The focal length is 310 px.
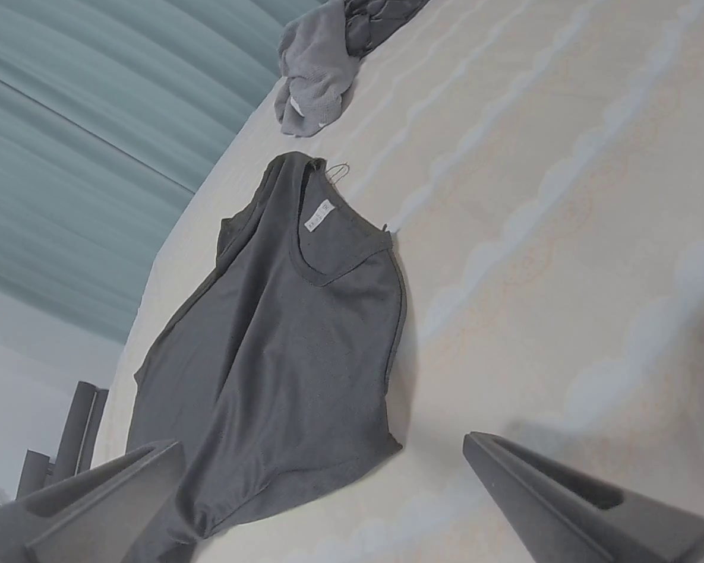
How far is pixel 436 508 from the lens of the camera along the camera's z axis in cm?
10.9

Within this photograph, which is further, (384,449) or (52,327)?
(52,327)

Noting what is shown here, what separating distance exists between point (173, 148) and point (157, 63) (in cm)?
45.1

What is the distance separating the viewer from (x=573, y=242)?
11.9 centimetres

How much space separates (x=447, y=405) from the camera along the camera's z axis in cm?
12.9

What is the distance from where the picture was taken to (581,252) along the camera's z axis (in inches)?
4.54

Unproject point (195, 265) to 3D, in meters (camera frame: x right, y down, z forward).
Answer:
(-0.319, -0.034, 0.582)

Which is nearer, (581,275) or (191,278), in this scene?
(581,275)

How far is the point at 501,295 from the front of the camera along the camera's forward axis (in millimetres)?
135

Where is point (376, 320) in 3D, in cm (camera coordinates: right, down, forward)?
(1.5, 2.2, 17.9)

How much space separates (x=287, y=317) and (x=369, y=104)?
25.7 cm

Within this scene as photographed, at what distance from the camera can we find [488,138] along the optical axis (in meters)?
0.18

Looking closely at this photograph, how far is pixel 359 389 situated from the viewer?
0.16m

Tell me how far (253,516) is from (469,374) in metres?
0.16

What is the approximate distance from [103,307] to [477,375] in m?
2.67

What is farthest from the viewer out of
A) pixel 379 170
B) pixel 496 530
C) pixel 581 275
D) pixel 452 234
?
pixel 379 170

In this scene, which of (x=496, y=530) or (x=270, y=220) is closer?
(x=496, y=530)

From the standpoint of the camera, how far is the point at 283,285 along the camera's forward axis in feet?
0.89

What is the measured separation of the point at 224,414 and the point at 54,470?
2380 mm

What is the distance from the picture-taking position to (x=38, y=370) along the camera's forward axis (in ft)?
5.12

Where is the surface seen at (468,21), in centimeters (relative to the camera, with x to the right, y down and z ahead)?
(13.0, -27.3, 26.1)

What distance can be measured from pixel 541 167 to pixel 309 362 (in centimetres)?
18.1

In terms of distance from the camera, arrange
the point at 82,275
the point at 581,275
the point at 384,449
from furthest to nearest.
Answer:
the point at 82,275 > the point at 384,449 > the point at 581,275
